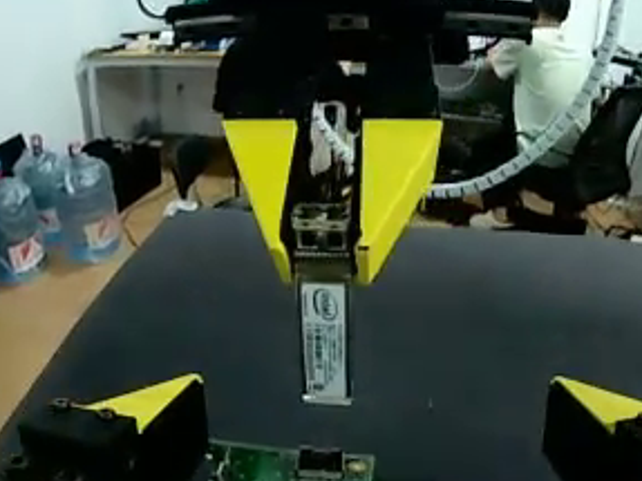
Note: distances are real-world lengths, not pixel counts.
Find the distance between the spot at (21, 394) and the spot at (231, 350). Roughly is fine.
Answer: 1.24m
Estimate how far from the lens the spot at (142, 54) is. Roughly is fine.
Answer: 2.27m
farther from camera: the spot at (309, 385) or the spot at (126, 72)?
Answer: the spot at (126, 72)
Depth-wise, the spot at (338, 426) or the spot at (231, 350): which comes first?
Answer: the spot at (338, 426)
which is deeper the spot at (21, 394) or the spot at (493, 345)
Answer: the spot at (21, 394)
How far do you reckon the spot at (309, 385) is from the spot at (493, 345)? Roughly is fine.
Answer: 0.31m
Please estimate how far the spot at (142, 54) lies from the spot at (338, 426). Roughly is fine.
Answer: 2.45m
